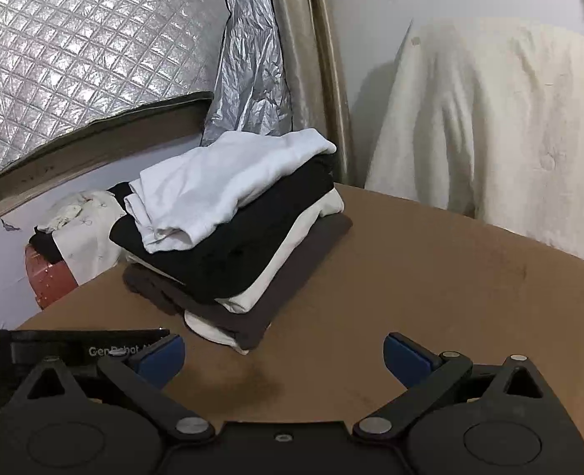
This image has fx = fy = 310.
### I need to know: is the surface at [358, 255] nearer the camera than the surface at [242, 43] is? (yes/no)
yes

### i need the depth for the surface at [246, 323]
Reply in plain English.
Looks like 39.1 cm.

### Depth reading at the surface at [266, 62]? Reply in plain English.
The surface at [266, 62] sits about 105.7 cm away.

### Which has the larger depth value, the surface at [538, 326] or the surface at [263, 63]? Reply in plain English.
the surface at [263, 63]

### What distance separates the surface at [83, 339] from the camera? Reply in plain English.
The camera is 13.4 cm from the surface at [83, 339].

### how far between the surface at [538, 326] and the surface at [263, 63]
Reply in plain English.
~117.4 cm

